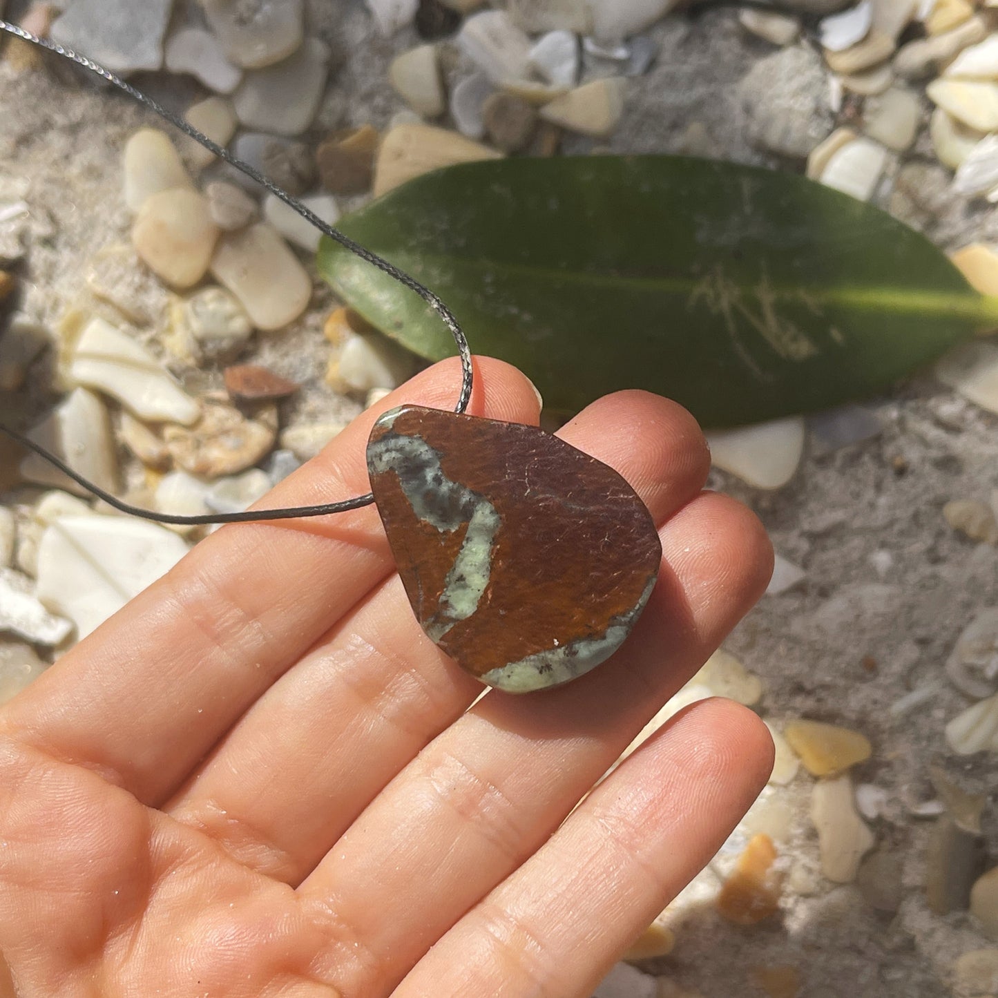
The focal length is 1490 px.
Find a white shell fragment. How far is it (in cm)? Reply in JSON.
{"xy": [102, 564], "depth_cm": 25.2}
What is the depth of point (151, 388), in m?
0.254
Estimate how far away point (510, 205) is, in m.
0.240
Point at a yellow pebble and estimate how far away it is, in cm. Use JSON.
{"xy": [751, 884], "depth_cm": 23.6}
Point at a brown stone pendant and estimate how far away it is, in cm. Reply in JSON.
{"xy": [511, 545], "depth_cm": 20.4}
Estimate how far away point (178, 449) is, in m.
0.254
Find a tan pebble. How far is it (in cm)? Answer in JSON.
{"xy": [422, 154], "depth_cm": 25.0}
